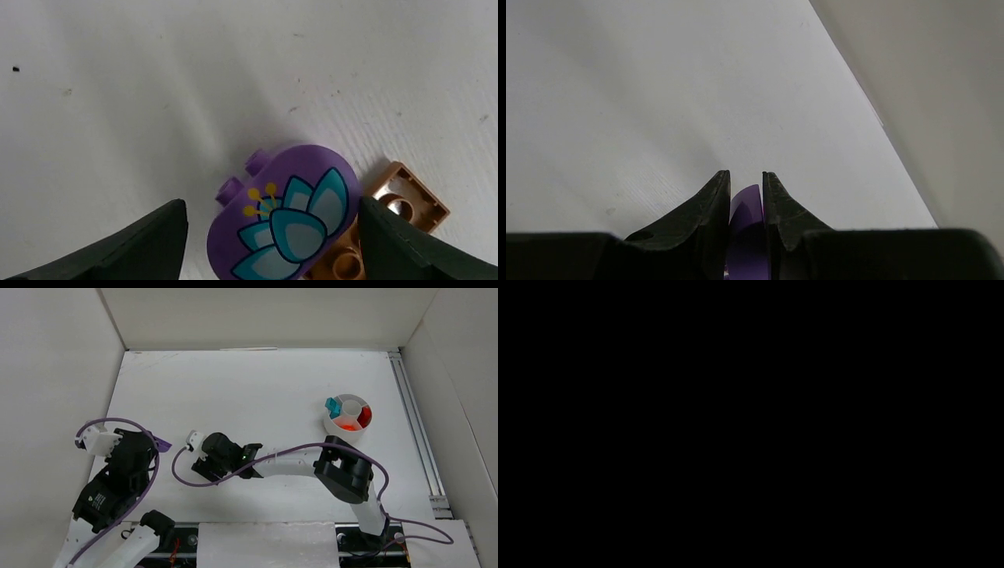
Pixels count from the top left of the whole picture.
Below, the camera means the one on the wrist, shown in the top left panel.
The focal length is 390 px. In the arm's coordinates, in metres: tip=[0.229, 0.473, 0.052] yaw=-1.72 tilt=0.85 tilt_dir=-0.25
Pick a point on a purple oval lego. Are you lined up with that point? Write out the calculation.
Purple oval lego: pixel (282, 216)
Going straight down, the gripper lands at: (272, 205)
Error right in the image: about 0.003 m
Error up in the image: about -0.003 m
Image right, in the arm's axes = (cos(yaw), sin(yaw)) = (cos(-1.72), sin(-1.72)) = (-0.149, -0.989)
Image up, in the arm's axes = (-sin(yaw), cos(yaw)) = (0.989, -0.149)
Move = error right * image right + error up * image up = 0.003 * (-0.149, -0.989) + (-0.003) * (0.989, -0.149) = (-0.003, -0.003) m
New position = tip + move = (0.229, 0.473) + (-0.003, -0.003) = (0.226, 0.470) m
Length of the move = sqrt((-0.003)^2 + (-0.003)^2) = 0.004 m
Lined up (within 0.02 m)? 0.004 < 0.02, so yes
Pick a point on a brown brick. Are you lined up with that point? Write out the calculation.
Brown brick: pixel (407, 200)
Going straight down, the gripper lands at: (272, 205)
Error right in the image: about 0.060 m
Error up in the image: about -0.001 m
Image right, in the arm's axes = (cos(yaw), sin(yaw)) = (cos(-1.72), sin(-1.72)) = (-0.149, -0.989)
Image up, in the arm's axes = (-sin(yaw), cos(yaw)) = (0.989, -0.149)
Move = error right * image right + error up * image up = 0.060 * (-0.149, -0.989) + (-0.001) * (0.989, -0.149) = (-0.010, -0.059) m
New position = tip + move = (0.229, 0.473) + (-0.010, -0.059) = (0.219, 0.414) m
Length of the move = sqrt((-0.010)^2 + (-0.059)^2) = 0.060 m
Lined up (within 0.02 m)? 0.060 >= 0.02, so no
